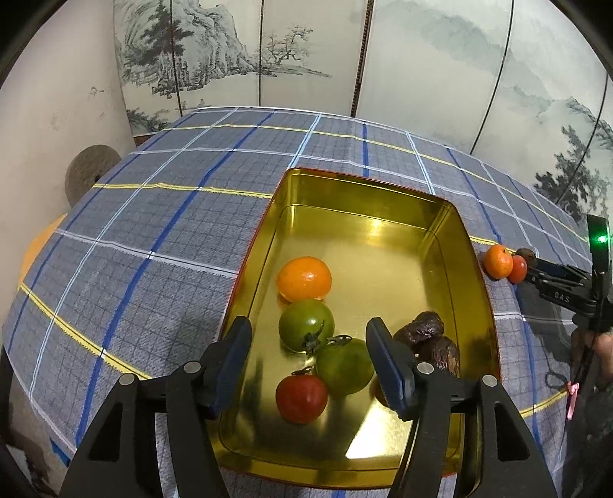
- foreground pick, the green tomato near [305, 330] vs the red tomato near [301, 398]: the red tomato
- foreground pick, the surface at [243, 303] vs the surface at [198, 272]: the surface at [243, 303]
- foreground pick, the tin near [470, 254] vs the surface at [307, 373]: the surface at [307, 373]
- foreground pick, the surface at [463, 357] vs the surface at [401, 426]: the surface at [401, 426]
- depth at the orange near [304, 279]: 16.0 cm
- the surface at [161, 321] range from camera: 15.9 cm
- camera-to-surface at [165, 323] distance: 15.9 cm
